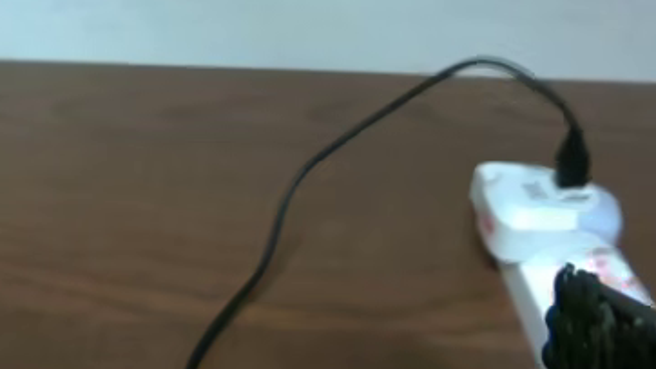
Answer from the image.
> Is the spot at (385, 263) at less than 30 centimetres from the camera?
no
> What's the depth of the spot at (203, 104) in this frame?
The spot at (203, 104) sits about 54.0 centimetres away.
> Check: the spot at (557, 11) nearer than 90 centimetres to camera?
yes
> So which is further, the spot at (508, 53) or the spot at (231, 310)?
I'd go with the spot at (508, 53).
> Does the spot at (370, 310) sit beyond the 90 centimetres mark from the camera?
no
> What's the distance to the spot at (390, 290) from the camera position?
Somewhere near 36.2 centimetres.
